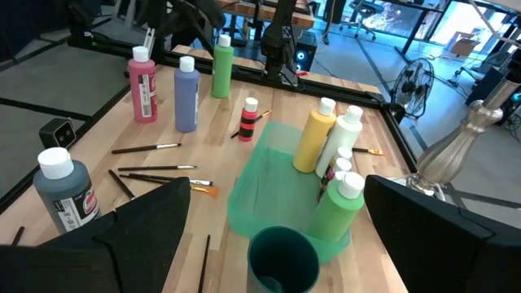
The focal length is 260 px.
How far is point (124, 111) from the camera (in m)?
0.616
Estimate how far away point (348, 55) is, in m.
3.922
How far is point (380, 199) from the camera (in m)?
0.095
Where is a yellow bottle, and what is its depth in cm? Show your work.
Pixel: (321, 119)
Edge pixels: (304, 130), (325, 139)
Span in the image = √((325 − 304)² + (139 − 130)²) = 23 px
Physical span ≈ 4.2 cm
Distance from the camera = focal length × physical span / span in the image = 260 × 4.2 / 23 = 47.5 cm
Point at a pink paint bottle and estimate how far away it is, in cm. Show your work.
Pixel: (142, 65)
Edge pixels: (140, 46), (144, 122)
Span in the image = √((144 − 140)² + (122 − 46)²) = 76 px
Physical span ≈ 16.1 cm
Distance from the camera = focal length × physical span / span in the image = 260 × 16.1 / 76 = 55.1 cm
